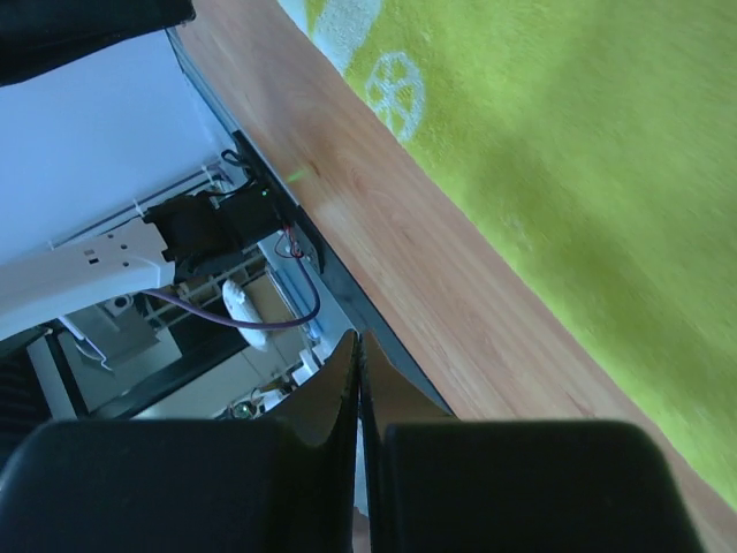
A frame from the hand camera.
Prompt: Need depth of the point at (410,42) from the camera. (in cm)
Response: 15 centimetres

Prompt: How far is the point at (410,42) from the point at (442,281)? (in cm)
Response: 14 centimetres

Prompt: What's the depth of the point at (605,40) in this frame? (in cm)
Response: 10 centimetres

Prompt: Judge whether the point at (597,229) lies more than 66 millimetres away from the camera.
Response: Yes

